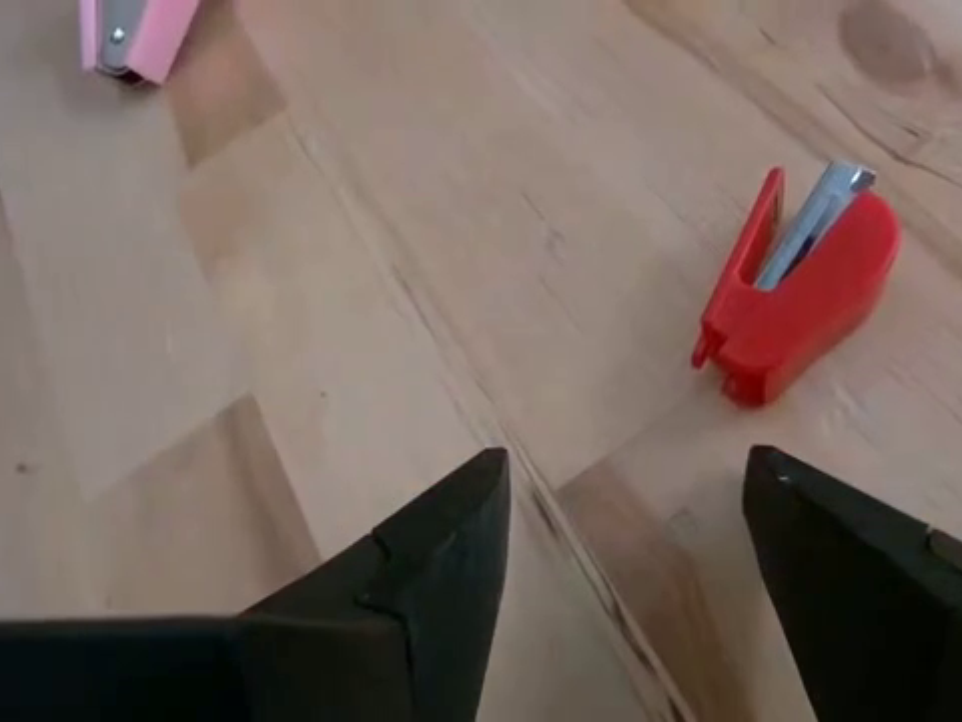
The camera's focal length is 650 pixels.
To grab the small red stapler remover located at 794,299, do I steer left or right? Right.
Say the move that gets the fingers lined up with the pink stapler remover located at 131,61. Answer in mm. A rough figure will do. Left by 122 millimeters; up by 70 millimeters.
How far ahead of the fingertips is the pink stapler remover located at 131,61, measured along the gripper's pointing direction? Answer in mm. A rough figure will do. 82 millimeters.
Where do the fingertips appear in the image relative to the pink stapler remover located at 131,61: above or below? Below.
